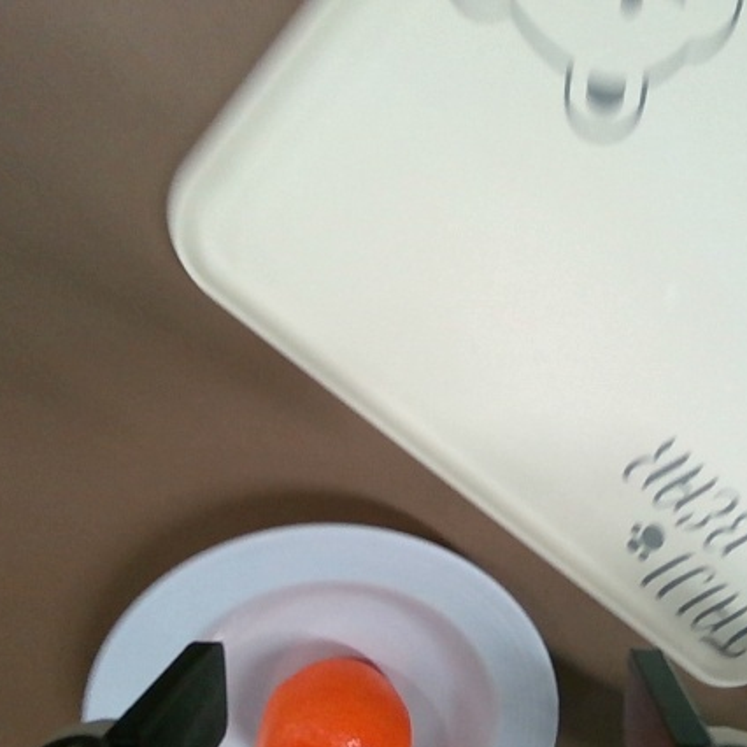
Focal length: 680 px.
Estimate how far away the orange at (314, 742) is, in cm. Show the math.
True size: about 6.9 cm
Edges: (256, 742), (411, 742)
Apparent size = 411 - 256 = 155 px
Depth = focal length * true size / apparent size = 680 * 6.9 / 155 = 30.3 cm
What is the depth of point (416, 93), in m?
0.272
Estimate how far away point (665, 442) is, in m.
0.326
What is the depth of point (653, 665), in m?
0.139
